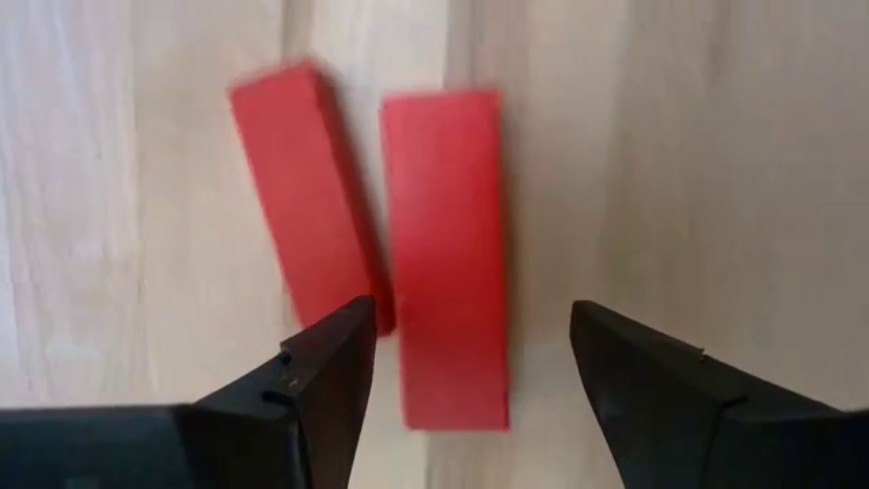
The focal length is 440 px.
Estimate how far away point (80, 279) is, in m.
0.149
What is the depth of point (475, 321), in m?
0.122
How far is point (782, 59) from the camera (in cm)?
11.9
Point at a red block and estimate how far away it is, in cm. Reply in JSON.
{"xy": [441, 144], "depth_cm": 11.4}
